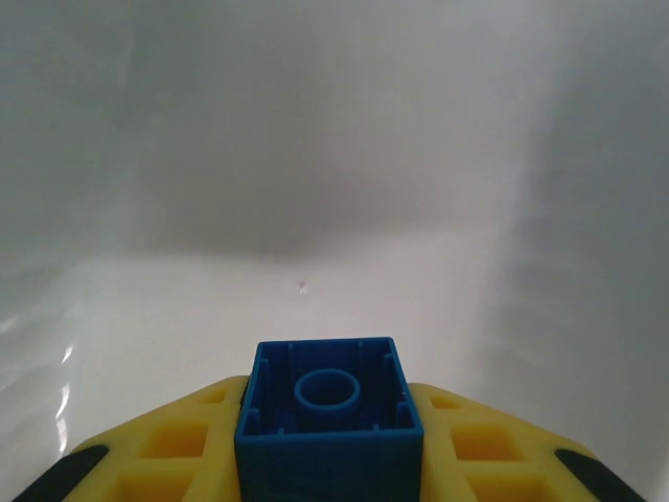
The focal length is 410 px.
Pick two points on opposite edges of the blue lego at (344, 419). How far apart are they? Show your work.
Actual span ≈ 3.1 cm
Edge pixels: (239, 419), (419, 419)
Span in pixels = 419 - 239 = 180 px
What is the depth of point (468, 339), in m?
0.14
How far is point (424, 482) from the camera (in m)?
0.06
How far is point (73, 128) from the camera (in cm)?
10.9
